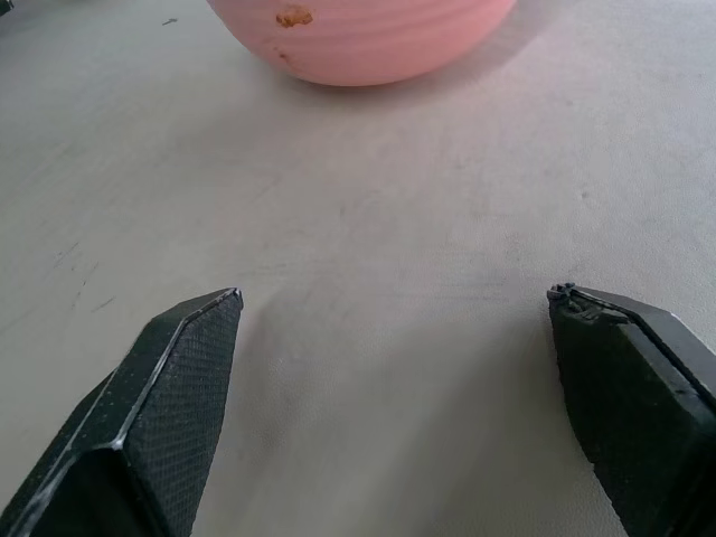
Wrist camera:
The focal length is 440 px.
> point (x=619, y=422) vs point (x=689, y=307), which is further away
(A) point (x=689, y=307)
(B) point (x=619, y=422)
(A)
> Can you tell me which is farther away, point (x=309, y=29) or point (x=168, y=332)?
(A) point (x=309, y=29)
(B) point (x=168, y=332)
(A)
> Point (x=69, y=185) or point (x=148, y=328): which one is nearer the camera?
(A) point (x=69, y=185)
(B) point (x=148, y=328)
(B)
> What's the camera depth reading for point (x=491, y=307)?
(A) 6 centimeters
(B) 10 centimeters
(C) 4 centimeters
(D) 18 centimeters
(B)
> Please compute the straight-line distance between point (x=619, y=422) and point (x=148, y=328).
(A) 8 centimeters
(B) 4 centimeters
(C) 2 centimeters
(A)
